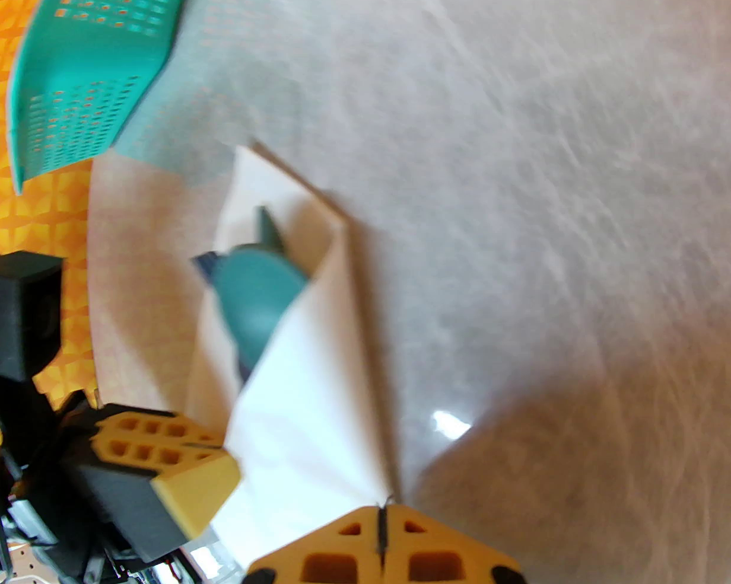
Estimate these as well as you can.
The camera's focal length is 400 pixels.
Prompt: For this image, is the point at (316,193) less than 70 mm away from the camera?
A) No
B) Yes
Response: A)

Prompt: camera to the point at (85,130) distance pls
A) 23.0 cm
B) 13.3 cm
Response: A)

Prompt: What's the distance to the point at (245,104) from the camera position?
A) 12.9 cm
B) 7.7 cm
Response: A)

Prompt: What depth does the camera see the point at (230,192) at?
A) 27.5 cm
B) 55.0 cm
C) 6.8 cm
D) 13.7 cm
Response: D)

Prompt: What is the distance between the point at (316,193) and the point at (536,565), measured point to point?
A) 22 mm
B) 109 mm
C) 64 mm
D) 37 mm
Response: B)

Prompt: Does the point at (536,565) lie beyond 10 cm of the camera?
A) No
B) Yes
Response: A)

